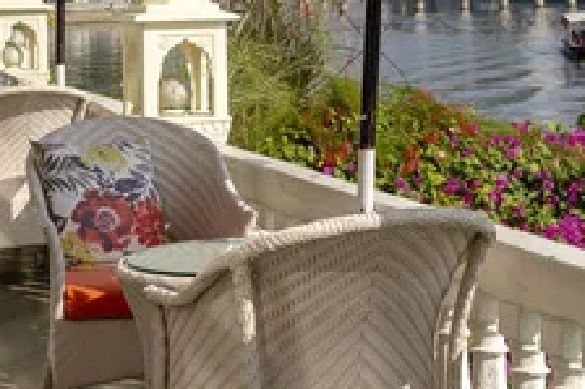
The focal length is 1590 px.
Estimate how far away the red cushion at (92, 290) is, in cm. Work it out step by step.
Opposite edges: (62, 304), (128, 304)
Physical size ≈ 17.9 cm
Size in the image = 128 - 62 = 66 px
Depth = focal length × physical size / size in the image = 1590 × 17.9 / 66 = 431.2 cm
